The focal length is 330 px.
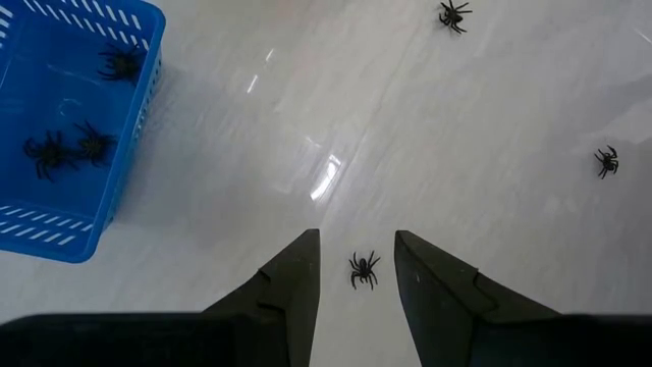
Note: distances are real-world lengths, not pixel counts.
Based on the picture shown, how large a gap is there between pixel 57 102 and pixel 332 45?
20.5 cm

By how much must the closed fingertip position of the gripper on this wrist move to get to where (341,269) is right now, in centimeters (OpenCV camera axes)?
(0.1, 5.1, 16.9)

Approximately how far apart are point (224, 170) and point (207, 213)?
0.035 metres

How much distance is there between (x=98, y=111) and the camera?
9.04 inches

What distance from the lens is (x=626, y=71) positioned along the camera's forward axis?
1.152ft

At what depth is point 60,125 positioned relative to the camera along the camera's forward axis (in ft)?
0.736

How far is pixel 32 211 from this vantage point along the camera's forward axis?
216 millimetres

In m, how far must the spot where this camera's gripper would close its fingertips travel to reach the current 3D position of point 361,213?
0.173

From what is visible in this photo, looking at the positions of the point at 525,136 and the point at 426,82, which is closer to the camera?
the point at 426,82

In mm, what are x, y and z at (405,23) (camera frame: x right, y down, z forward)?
(68, -143, 289)

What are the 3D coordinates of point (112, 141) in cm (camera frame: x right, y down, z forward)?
(-15.3, -3.2, 23.2)

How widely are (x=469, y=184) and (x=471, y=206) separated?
2.1cm

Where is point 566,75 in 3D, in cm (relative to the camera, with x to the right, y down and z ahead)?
(24.2, -11.3, 33.2)

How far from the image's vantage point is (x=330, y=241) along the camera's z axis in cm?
27.6

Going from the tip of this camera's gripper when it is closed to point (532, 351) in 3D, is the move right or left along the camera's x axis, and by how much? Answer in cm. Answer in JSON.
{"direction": "right", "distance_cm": 1.8}

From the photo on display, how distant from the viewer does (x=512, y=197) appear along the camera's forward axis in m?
0.319

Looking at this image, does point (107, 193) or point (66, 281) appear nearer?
point (107, 193)

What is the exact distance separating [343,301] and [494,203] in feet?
0.559

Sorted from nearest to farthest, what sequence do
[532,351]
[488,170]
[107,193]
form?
[532,351] → [107,193] → [488,170]

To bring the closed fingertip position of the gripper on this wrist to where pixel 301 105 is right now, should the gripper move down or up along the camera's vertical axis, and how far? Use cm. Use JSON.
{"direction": "up", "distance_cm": 8.5}

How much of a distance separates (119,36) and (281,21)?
11.6 cm

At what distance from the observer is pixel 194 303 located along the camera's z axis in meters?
0.251

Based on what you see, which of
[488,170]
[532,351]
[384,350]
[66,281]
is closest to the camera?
[532,351]

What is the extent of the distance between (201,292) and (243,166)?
0.102 meters

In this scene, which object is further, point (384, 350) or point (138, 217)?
point (384, 350)

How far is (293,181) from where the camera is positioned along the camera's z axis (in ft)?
0.877

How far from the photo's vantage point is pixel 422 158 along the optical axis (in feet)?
0.967
